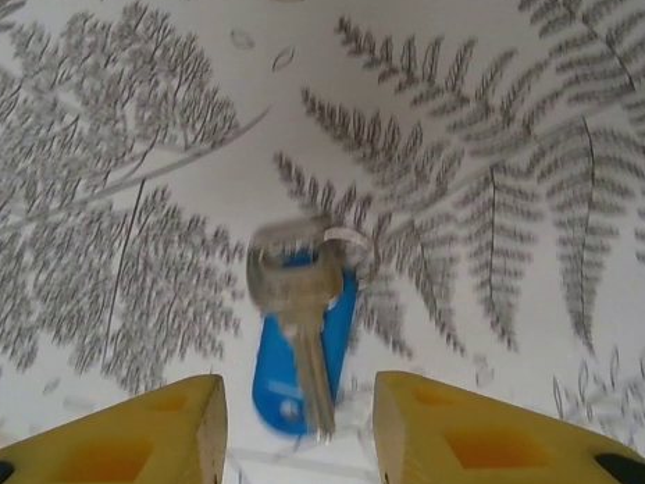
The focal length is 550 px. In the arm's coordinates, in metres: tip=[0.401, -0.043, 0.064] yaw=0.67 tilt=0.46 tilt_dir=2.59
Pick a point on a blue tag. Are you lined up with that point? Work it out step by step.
Blue tag: at (278, 402)
Spot straight below the gripper: (328, 327)
Error right in the picture ~ -0.014 m
Error up in the picture ~ -0.021 m
Picture right, in the arm's axes = (cos(yaw), sin(yaw)) = (cos(0.67), sin(0.67)) = (0.784, 0.621)
Picture up, in the arm's axes = (-sin(yaw), cos(yaw)) = (-0.621, 0.784)
Move = error right * picture right + error up * picture up = -0.014 * (0.784, 0.621) + (-0.021) * (-0.621, 0.784) = (0.002, -0.025) m
Target = tip + move = (0.401, -0.043) + (0.002, -0.025) = (0.403, -0.068) m
Length of the move = sqrt(0.002**2 + (-0.025)**2) = 0.025 m
Lined up (within 0.02 m)? 0.025 >= 0.02, so no
